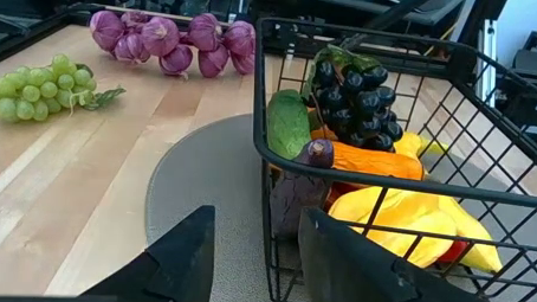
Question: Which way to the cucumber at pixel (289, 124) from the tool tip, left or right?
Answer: right

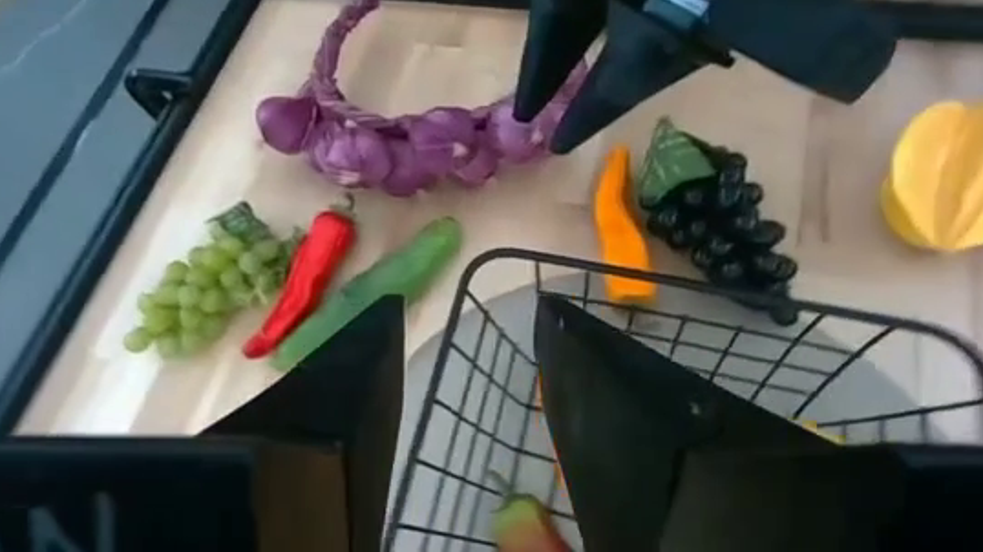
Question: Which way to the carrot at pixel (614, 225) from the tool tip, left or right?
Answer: right

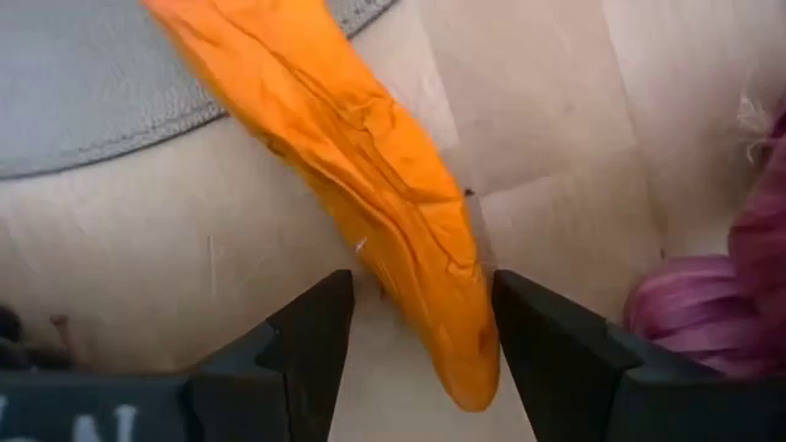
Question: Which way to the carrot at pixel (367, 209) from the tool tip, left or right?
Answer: left

